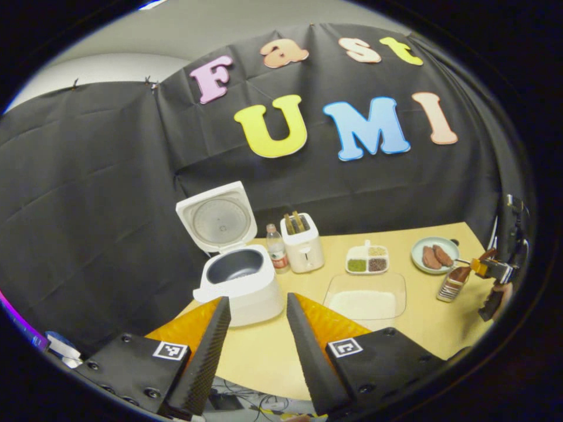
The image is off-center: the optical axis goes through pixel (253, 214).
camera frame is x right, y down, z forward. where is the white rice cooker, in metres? (-0.031, 0.226, 0.480)
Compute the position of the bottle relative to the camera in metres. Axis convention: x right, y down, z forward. (0.092, 0.157, 0.743)
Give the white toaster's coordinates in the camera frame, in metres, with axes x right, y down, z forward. (0.174, 0.122, 0.675)
